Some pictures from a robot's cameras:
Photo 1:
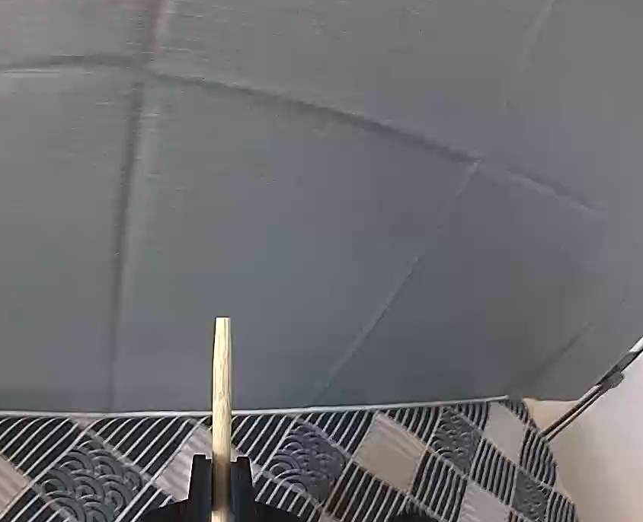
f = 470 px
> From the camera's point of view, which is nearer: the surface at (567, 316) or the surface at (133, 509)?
The surface at (133, 509).
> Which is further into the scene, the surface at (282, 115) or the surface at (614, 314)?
The surface at (614, 314).
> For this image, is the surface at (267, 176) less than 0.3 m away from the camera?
Yes.
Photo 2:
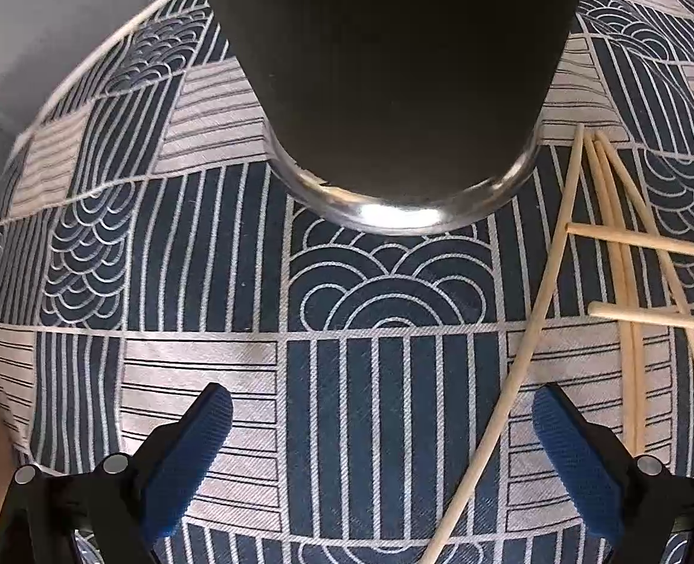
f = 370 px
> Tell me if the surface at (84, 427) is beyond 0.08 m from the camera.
Yes.
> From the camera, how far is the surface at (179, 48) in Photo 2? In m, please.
Approximately 0.203 m.
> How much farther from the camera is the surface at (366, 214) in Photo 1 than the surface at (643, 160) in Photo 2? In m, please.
0.153 m.
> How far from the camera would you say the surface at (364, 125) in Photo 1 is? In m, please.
Approximately 0.245 m.
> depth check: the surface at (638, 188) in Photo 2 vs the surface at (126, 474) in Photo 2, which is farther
The surface at (638, 188) in Photo 2.
